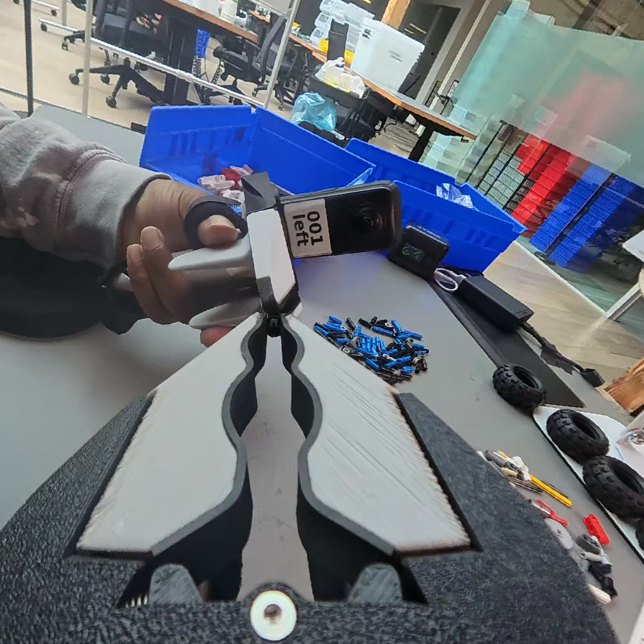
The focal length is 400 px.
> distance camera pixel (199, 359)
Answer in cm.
Maybe 10.5 cm.
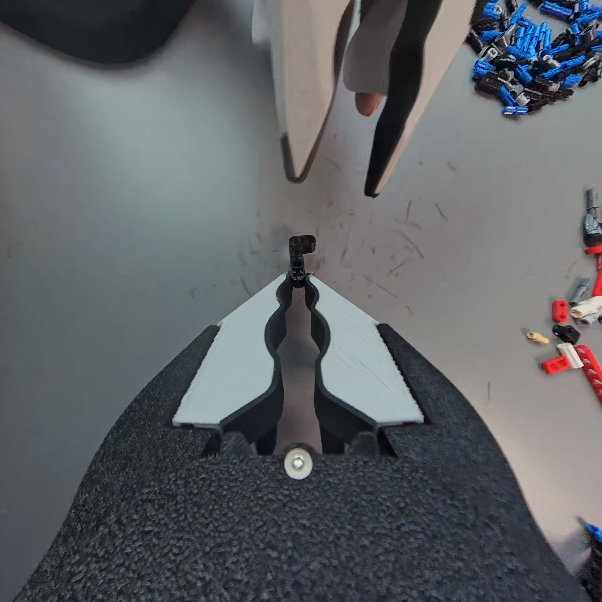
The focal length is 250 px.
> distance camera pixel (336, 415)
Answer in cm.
Maybe 7.0 cm.
